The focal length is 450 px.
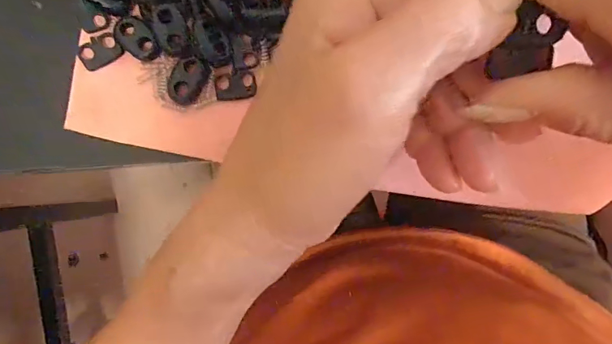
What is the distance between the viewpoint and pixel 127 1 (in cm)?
18.9

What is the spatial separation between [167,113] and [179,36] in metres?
0.033

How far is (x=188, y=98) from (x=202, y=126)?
0.044 feet

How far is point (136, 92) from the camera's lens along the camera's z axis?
19.4cm

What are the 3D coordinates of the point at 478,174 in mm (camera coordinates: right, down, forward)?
(60, 1, 165)

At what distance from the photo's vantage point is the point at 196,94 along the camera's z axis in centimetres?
19.5

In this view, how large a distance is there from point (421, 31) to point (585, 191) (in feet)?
0.428

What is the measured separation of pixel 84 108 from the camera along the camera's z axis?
0.615 feet

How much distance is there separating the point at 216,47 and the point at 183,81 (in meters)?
0.021

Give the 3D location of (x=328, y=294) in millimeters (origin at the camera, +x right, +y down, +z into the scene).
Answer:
(12, 72, 267)

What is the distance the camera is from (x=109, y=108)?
190 millimetres

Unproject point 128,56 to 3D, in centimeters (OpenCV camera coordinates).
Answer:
(-7.9, -5.1, 19.4)

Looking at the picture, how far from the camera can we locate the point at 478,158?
16.5cm

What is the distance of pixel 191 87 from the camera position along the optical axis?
0.195 metres

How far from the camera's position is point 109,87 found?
0.627 feet

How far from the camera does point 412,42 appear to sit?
12.2cm
